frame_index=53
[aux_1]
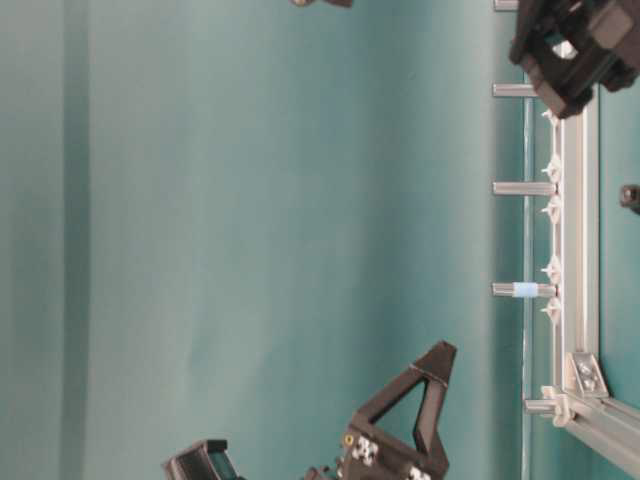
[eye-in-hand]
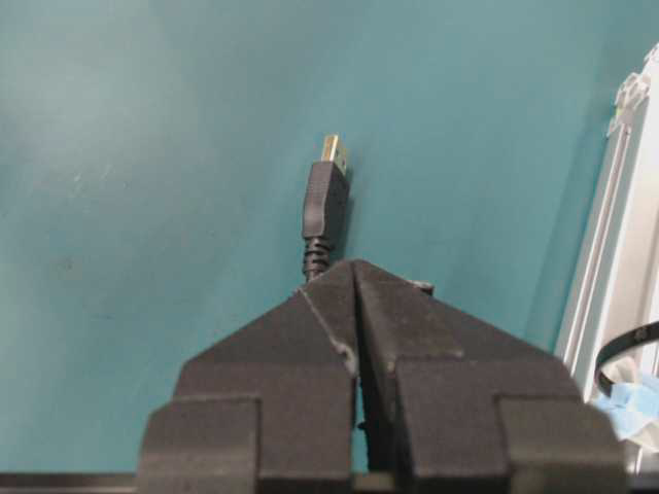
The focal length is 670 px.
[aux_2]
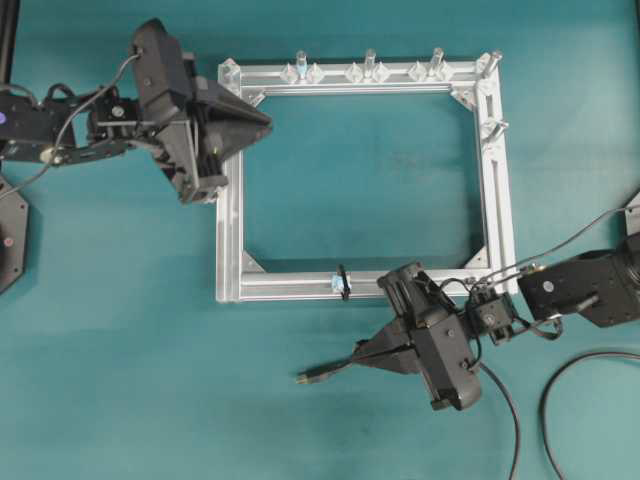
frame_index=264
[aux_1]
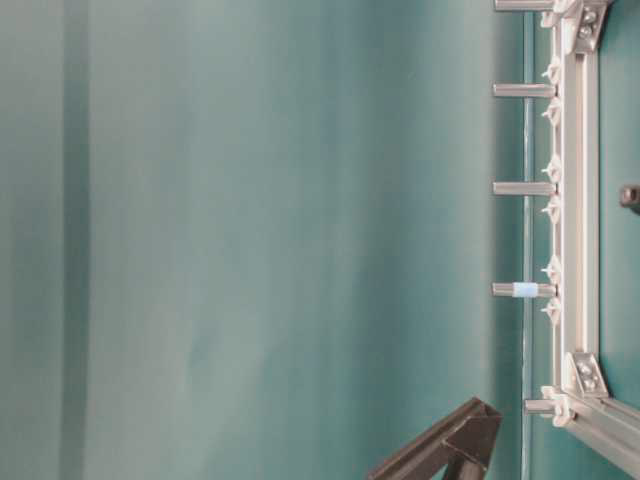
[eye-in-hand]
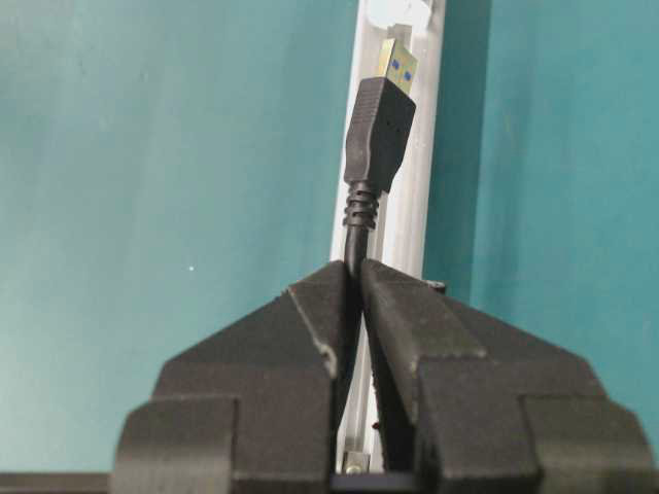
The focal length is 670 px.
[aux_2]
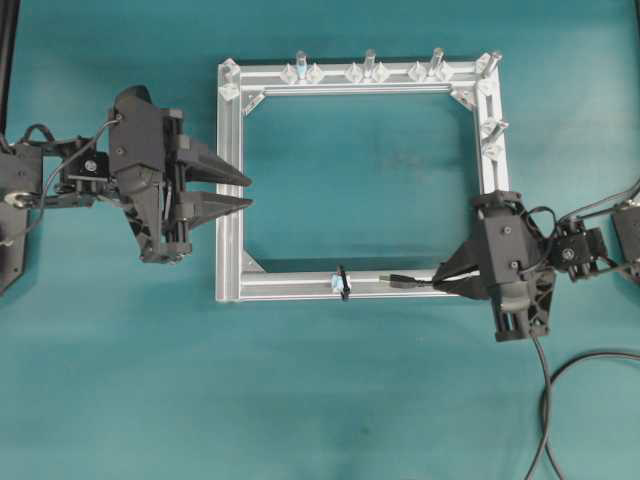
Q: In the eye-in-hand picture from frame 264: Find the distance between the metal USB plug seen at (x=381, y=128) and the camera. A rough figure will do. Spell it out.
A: sixteen centimetres
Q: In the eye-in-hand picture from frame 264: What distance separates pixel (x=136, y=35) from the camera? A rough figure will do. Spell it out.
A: twenty-six centimetres
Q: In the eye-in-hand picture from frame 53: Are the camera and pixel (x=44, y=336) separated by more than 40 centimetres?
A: no
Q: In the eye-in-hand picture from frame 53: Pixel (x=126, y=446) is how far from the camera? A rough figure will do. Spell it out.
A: nineteen centimetres
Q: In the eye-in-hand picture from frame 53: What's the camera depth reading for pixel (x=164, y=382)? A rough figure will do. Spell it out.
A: nineteen centimetres
